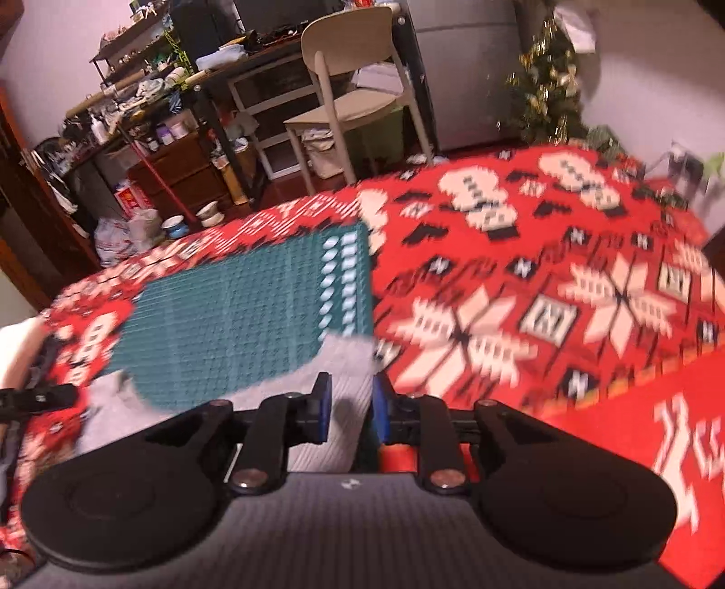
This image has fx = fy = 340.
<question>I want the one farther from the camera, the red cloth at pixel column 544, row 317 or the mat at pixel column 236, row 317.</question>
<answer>mat</answer>
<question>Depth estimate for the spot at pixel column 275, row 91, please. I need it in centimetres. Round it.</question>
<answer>151</answer>
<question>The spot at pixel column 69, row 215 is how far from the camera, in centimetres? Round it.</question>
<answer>146</answer>
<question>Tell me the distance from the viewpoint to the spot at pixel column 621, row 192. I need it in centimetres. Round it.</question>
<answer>25</answer>
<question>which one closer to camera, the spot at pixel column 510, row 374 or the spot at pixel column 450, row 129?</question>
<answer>spot at pixel column 510, row 374</answer>
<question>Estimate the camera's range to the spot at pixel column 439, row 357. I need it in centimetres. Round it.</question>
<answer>20</answer>
